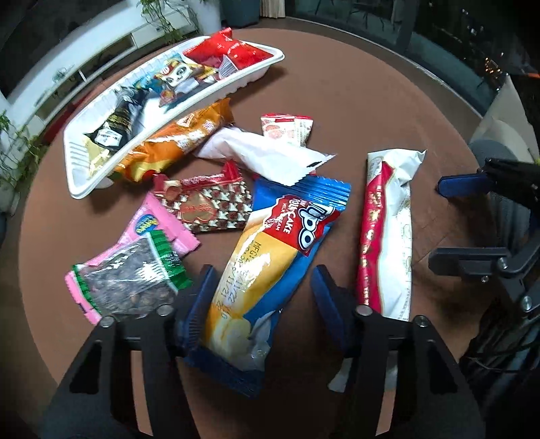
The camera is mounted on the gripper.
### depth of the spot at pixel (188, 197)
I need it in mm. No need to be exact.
133 mm.

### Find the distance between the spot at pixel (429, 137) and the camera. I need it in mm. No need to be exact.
175 mm.

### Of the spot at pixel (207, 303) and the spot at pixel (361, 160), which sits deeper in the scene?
The spot at pixel (361, 160).

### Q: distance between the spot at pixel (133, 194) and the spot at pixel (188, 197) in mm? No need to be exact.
80 mm.

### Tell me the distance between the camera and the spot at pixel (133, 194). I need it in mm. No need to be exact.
169 mm.

